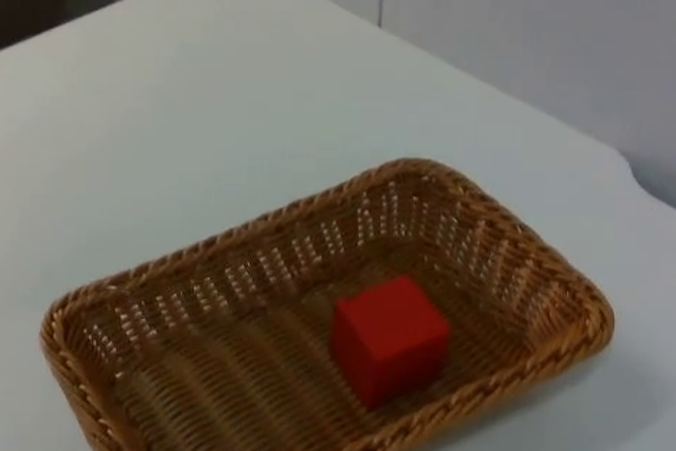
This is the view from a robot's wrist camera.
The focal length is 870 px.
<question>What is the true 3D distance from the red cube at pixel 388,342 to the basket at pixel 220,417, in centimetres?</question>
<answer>11.1 cm</answer>
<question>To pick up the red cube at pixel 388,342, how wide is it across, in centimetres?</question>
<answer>7.2 cm</answer>
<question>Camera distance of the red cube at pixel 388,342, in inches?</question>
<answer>19.3 in</answer>
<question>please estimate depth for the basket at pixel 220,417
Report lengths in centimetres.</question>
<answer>52.5 cm</answer>
